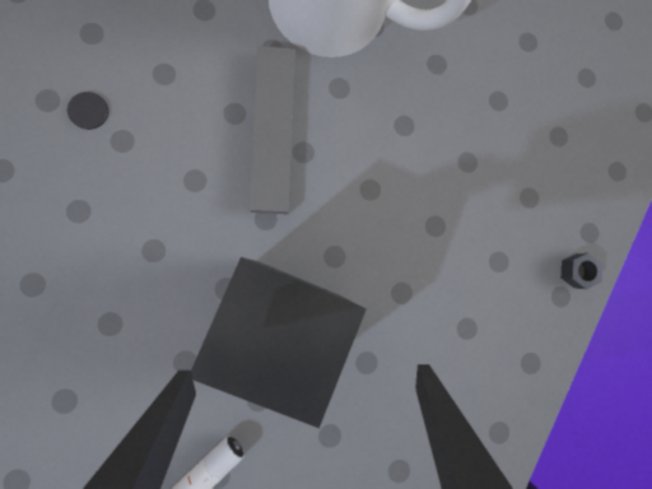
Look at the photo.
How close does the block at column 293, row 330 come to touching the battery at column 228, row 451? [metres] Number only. 0.045
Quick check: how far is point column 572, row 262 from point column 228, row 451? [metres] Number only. 0.224
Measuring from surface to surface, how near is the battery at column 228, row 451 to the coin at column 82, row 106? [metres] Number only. 0.185
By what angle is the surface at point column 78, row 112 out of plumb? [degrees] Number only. 90
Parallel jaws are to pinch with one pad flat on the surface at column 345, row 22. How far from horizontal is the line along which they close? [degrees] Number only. 0
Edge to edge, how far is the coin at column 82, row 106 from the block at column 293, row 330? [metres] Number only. 0.115
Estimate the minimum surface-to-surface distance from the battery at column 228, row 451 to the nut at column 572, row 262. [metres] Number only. 0.215
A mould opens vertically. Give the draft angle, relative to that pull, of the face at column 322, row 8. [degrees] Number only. 0
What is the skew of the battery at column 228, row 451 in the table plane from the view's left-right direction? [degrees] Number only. 42
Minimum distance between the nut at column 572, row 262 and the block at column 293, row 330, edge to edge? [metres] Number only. 0.140
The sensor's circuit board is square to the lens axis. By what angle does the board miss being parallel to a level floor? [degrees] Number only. 7
